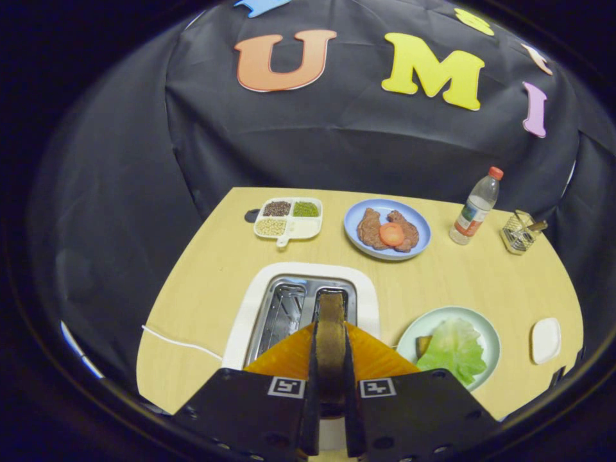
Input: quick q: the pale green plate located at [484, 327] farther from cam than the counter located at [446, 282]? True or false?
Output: false
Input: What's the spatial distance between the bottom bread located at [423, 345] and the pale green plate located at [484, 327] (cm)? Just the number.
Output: 13
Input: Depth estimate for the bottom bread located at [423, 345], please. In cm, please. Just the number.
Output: 23
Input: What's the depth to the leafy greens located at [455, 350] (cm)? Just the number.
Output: 21
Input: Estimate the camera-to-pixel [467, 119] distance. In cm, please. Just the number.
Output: 43
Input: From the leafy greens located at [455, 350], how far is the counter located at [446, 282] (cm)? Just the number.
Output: 17
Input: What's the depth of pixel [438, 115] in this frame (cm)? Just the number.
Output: 46
